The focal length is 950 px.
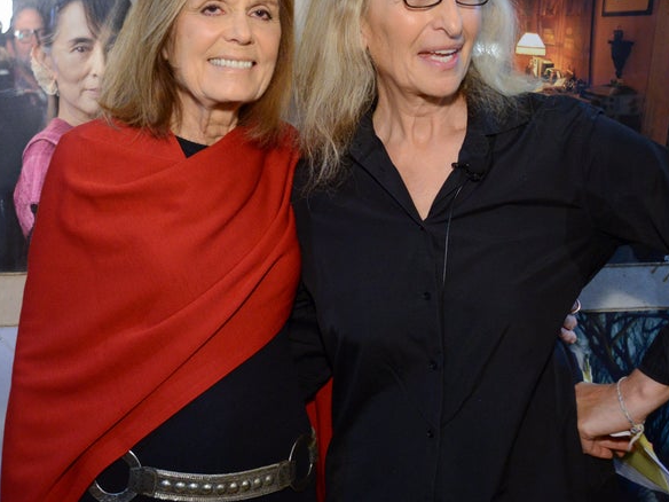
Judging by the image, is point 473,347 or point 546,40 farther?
point 546,40

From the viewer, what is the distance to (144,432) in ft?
4.92

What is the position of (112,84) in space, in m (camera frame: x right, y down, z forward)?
(-0.39, -0.29, 1.63)

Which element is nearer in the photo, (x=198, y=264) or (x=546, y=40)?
(x=198, y=264)

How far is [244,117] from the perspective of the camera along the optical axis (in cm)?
169

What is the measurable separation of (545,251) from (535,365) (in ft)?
0.57

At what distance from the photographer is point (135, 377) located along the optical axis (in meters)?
1.51

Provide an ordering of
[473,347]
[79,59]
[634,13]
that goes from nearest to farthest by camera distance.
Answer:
[473,347]
[79,59]
[634,13]

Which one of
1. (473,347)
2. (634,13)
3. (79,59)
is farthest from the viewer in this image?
(634,13)

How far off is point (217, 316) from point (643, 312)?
48.0 inches

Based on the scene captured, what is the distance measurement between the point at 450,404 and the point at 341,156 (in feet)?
1.47

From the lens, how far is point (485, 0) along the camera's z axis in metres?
1.55

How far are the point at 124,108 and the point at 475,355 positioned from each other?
28.3 inches

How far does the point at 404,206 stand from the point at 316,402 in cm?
46

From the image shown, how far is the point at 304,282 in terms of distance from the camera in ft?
5.27

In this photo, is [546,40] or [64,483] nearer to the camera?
[64,483]

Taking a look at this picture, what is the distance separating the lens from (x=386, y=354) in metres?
1.46

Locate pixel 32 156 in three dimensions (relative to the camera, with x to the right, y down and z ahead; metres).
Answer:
(-0.61, -0.19, 1.90)

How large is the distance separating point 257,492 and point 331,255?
39cm

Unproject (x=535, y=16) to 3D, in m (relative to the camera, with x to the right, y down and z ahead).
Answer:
(0.46, -0.53, 2.17)

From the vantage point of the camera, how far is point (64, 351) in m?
1.58

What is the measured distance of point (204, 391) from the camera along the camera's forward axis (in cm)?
151

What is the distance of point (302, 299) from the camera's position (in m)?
1.64
